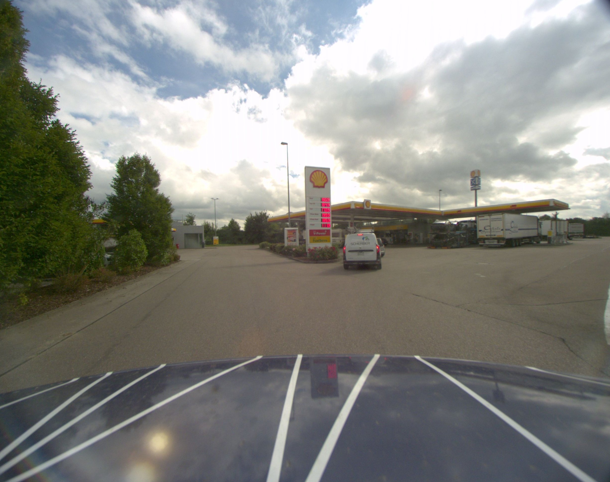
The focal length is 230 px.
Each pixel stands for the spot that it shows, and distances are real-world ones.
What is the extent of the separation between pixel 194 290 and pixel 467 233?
1460 inches

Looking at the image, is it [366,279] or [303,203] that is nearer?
[366,279]

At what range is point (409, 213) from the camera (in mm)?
35819

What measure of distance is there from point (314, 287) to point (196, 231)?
42494 millimetres

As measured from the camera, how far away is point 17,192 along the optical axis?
10.6 feet

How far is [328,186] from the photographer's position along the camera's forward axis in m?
17.9

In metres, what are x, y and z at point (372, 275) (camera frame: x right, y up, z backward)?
(2.91, -1.52, -9.99)

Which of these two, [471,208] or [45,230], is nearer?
[45,230]

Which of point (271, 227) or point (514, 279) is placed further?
point (271, 227)

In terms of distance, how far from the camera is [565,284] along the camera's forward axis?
24.9 ft

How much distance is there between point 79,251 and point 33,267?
4.06ft

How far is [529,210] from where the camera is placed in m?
37.5

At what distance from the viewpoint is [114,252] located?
960cm

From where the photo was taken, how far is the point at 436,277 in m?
9.25

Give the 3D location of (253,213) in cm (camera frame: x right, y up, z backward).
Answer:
(-1523, 810, -6644)

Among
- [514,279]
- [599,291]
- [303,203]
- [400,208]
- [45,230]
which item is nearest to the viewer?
[45,230]

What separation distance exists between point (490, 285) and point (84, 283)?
12.2 metres

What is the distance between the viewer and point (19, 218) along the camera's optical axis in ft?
11.5

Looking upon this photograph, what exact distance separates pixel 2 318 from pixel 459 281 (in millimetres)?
11824

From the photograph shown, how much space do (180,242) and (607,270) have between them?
161 feet

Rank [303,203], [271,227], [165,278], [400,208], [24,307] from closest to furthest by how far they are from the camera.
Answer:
[24,307]
[165,278]
[303,203]
[400,208]
[271,227]

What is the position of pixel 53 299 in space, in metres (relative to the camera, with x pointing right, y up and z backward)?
(-6.31, -1.47, -5.59)

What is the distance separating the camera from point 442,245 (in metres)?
29.6
